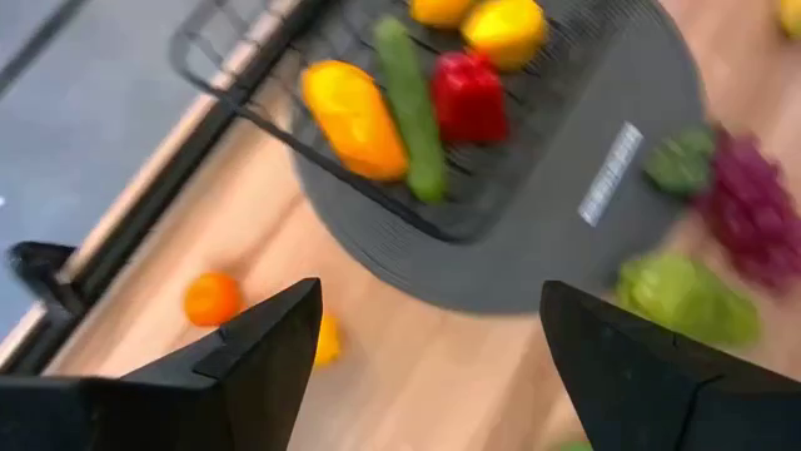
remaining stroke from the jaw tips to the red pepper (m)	0.217
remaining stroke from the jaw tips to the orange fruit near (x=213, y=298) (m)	0.178
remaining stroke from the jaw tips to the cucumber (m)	0.252
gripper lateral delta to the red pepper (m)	0.035 right
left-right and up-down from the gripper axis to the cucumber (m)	0.008 left, 0.052 up
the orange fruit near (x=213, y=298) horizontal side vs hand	left
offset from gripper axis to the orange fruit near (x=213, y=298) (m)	0.158 left, 0.102 down
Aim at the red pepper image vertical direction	up
